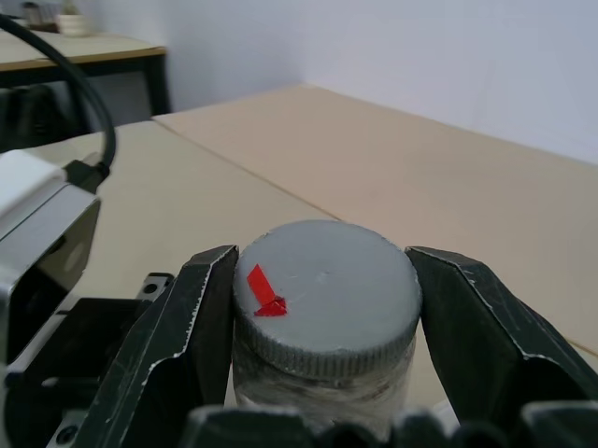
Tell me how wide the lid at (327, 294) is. I'd put it at 43 mm.
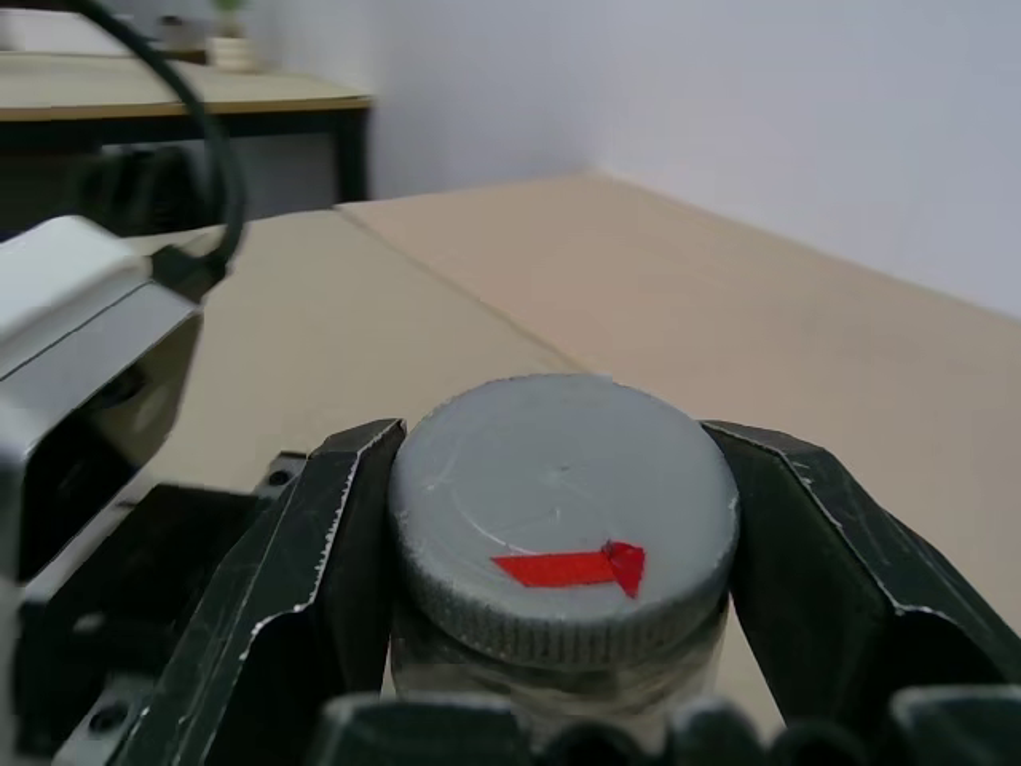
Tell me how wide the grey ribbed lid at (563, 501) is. I'd put it at 42 mm.
